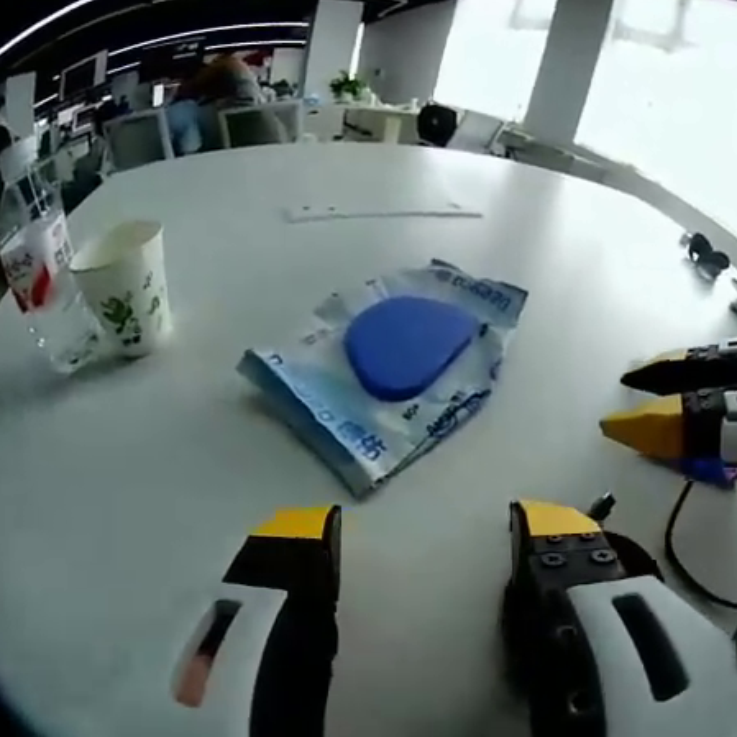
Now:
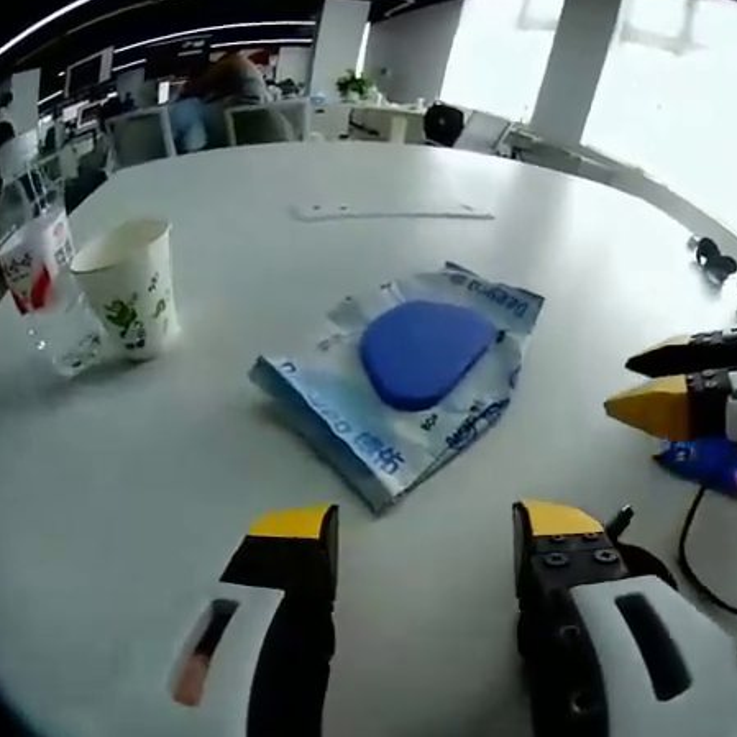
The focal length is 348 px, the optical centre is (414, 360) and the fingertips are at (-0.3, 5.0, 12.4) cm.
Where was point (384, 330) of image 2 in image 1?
[368, 325]
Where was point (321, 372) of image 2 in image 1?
[306, 365]
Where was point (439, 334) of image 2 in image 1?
[422, 328]
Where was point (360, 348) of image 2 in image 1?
[345, 343]
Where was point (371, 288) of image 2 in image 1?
[357, 284]
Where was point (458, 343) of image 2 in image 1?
[441, 337]
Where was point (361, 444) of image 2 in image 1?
[344, 431]
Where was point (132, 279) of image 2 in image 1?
[126, 278]
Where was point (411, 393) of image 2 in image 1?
[393, 384]
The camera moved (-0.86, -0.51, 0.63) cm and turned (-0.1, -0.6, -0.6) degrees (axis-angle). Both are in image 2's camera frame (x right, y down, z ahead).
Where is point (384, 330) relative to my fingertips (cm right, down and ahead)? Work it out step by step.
In image 1: (368, 325)
Lens distortion: small
Corrected for the turn = (368, 325) rotated by (0.1, 0.6, 0.6) degrees = (372, 324)
Parallax in x = 372 - 384 = -12 px
Pixels from centre = 372 - 414 = -42 px
Depth = (focal length * move right - pixels from centre * move ahead) / parallax = (348 * (-0.86) - (-42) * 0.63) / (-12) = (-299.28 - (-26.46)) / (-12) = -272.82 / (-12) = 22.7 cm
Right of the camera = (x - centre x) * depth / focal length = (384 - 414) * 22.7 / 348 = -2.0 cm
Down from the camera = (y - centre y) * depth / focal length = (330 - 360) * 22.7 / 348 = -2.0 cm
Offset = (right, down, depth) - fingertips = (-2.0, -2.0, 22.7) - (-0.3, 5.0, 12.4) = (-1.7, -7.0, 10.3) cm
Would closing now pinch that exact spot? no
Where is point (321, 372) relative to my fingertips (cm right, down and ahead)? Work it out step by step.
In image 1: (306, 365)
Lens distortion: too large to triangulate
Depth ~ 20.1 cm
Right of the camera = (x - centre x) * depth / focal length = (321 - 414) * 20.1 / 348 = -5.4 cm
Down from the camera = (y - centre y) * depth / focal length = (372 - 360) * 20.1 / 348 = 0.7 cm
Offset = (right, down, depth) - fingertips = (-5.4, 0.7, 20.1) - (-0.3, 5.0, 12.4) = (-5.1, -4.3, 7.7) cm
Would closing now pinch that exact spot? no
